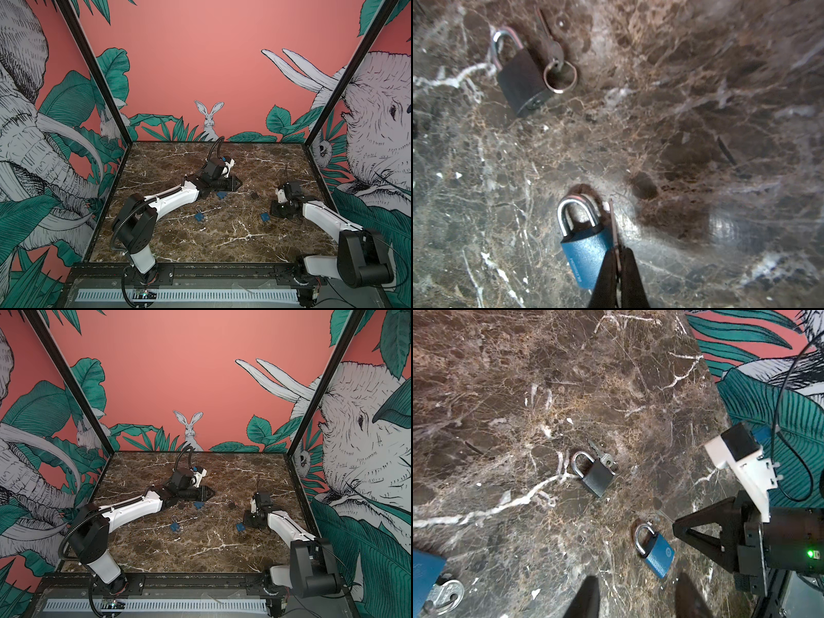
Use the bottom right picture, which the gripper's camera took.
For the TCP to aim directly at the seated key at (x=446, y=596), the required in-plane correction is 134 mm left and 82 mm down.
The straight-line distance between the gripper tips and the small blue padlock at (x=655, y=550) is 216 mm.
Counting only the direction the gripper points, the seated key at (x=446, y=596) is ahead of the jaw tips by 54 mm.
